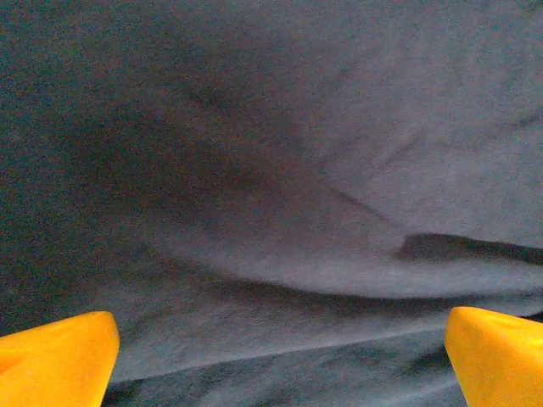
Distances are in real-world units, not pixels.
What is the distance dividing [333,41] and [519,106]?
0.482ft

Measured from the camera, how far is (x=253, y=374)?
14.8 cm

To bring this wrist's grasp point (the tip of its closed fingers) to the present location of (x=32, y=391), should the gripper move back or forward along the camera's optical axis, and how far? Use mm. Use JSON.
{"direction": "back", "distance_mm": 30}

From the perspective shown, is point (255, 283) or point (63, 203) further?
point (255, 283)

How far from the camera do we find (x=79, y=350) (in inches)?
3.08

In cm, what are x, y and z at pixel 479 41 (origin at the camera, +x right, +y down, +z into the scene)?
(13.3, -10.5, 21.1)

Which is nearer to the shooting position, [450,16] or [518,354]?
[518,354]

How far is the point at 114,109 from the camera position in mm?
134

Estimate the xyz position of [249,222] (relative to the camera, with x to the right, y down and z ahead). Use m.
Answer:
(-0.012, 0.009, 0.153)

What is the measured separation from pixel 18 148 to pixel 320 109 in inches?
5.13

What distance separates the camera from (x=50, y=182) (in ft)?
0.411

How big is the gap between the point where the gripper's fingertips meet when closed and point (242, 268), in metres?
0.059

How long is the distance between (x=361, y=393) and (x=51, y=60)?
205mm

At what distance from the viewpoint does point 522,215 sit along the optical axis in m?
0.220

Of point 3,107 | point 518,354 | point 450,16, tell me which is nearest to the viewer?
point 518,354

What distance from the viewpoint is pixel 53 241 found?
125mm

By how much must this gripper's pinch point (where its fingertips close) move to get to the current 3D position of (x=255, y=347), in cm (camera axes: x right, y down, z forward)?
(-1.0, 3.1, 5.6)

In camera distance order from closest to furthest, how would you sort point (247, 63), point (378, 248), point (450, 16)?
1. point (247, 63)
2. point (378, 248)
3. point (450, 16)

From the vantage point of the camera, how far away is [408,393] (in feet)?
0.583

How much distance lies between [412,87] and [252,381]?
0.178m

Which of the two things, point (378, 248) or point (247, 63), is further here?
point (378, 248)

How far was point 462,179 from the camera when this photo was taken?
0.202 meters

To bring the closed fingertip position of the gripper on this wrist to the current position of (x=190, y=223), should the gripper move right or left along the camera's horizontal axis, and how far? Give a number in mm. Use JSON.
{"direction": "left", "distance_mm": 38}

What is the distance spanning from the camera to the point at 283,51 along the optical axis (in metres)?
0.162

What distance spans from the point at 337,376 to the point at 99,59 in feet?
0.587

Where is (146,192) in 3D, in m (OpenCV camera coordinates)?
(-0.053, -0.005, 0.137)
